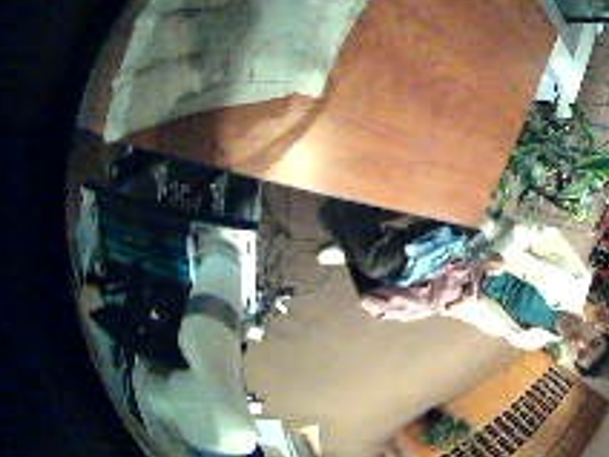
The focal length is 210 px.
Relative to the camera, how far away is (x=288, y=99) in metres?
0.30

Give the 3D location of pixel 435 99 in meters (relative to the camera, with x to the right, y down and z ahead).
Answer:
(0.188, -0.222, 0.281)

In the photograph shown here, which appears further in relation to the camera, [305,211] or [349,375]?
[349,375]

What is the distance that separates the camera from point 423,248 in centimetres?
59.2

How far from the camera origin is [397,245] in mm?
637

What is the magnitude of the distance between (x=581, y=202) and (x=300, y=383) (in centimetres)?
238.6

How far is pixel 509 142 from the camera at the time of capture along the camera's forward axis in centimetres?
29.8

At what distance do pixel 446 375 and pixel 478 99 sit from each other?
3574mm

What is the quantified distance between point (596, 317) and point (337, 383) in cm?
737.1

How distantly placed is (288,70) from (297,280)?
1.20 meters

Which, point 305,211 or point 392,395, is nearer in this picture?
point 305,211

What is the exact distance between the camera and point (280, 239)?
4.046ft

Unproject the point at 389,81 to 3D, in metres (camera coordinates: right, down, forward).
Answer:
(0.100, -0.223, 0.278)

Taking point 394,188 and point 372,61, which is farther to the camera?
point 394,188

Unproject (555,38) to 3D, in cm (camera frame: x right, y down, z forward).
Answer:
(49.6, -50.5, 15.0)

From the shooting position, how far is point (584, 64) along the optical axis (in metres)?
0.24

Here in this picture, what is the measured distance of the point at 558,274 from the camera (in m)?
0.36

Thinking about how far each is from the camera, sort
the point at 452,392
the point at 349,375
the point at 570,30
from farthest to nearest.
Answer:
the point at 452,392 → the point at 349,375 → the point at 570,30

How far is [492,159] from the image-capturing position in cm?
32.0

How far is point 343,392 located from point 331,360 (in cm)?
65.4

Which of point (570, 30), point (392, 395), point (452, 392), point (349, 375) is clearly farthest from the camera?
point (452, 392)

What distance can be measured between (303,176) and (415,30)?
11.33 inches

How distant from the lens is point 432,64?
25.6 cm
